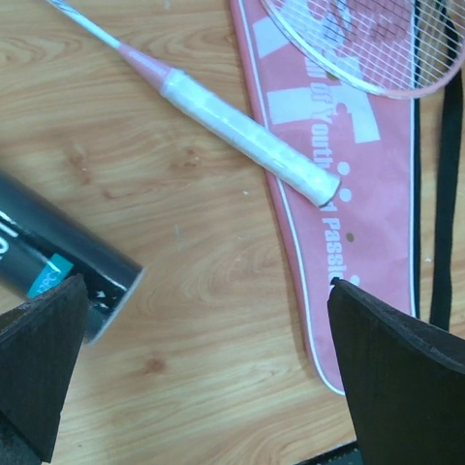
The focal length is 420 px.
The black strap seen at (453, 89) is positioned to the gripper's right.
